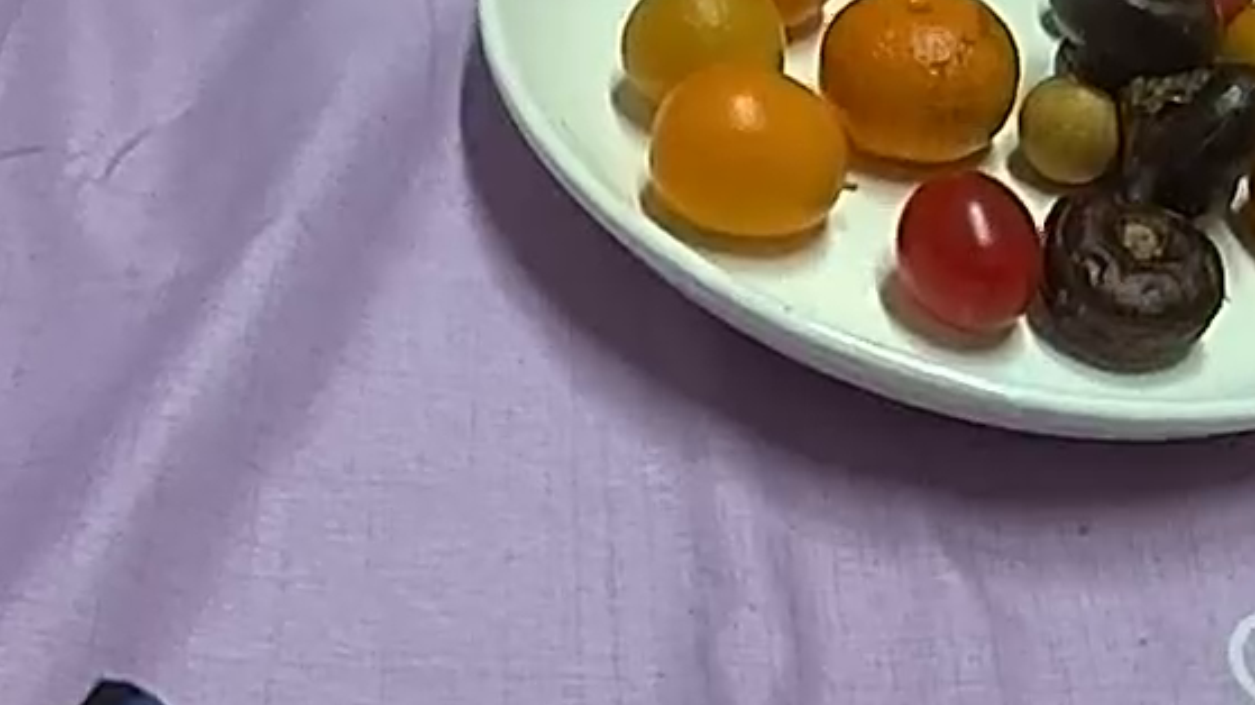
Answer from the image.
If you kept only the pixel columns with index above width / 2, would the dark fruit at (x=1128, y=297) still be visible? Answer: Yes.
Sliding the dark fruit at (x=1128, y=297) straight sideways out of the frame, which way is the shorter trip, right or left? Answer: Right.
